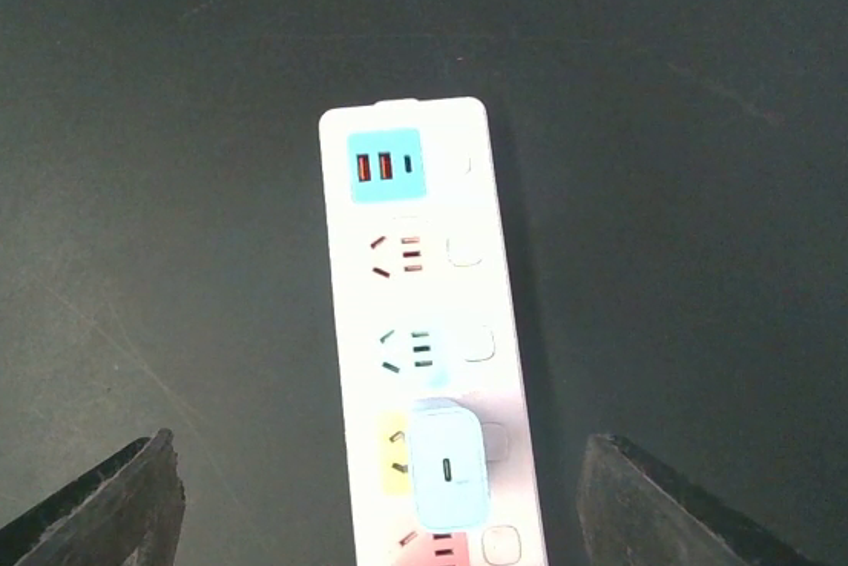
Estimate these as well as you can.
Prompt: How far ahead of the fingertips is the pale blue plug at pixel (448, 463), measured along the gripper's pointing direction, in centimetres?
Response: 8.6

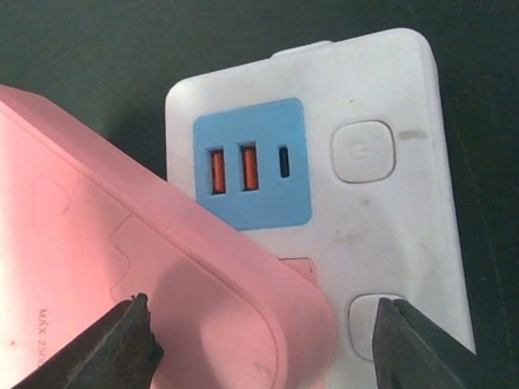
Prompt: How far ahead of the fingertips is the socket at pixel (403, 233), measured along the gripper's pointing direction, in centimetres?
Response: 1.8

